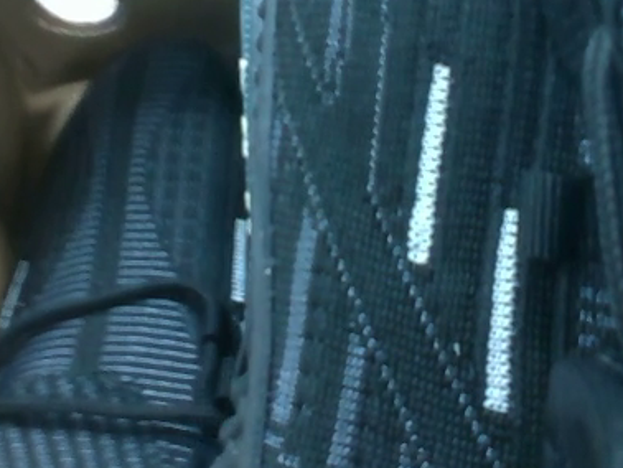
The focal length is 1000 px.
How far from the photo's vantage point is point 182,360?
0.779 feet

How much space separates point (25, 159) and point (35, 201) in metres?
0.043

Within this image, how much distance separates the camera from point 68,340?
0.245 m

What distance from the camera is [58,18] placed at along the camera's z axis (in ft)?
1.068

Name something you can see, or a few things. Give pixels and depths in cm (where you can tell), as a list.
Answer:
- matching black sneaker (104, 300): 25.0 cm
- shoe (407, 219)

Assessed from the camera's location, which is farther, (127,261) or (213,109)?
(213,109)

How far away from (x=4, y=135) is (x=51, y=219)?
0.063m

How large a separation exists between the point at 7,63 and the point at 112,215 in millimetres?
99

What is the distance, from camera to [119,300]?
24.9cm

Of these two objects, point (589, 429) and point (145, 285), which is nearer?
point (589, 429)

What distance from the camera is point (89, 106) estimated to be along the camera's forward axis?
0.295 meters

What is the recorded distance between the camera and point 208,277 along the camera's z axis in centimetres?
25.2

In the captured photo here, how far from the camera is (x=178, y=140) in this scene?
10.82 inches

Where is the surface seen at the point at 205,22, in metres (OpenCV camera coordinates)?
(-0.035, -0.070, 0.328)

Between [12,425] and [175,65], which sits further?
[175,65]

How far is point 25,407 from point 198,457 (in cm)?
4.3

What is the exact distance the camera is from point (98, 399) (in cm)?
23.1

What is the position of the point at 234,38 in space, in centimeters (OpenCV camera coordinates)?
(-2.6, -6.6, 33.4)
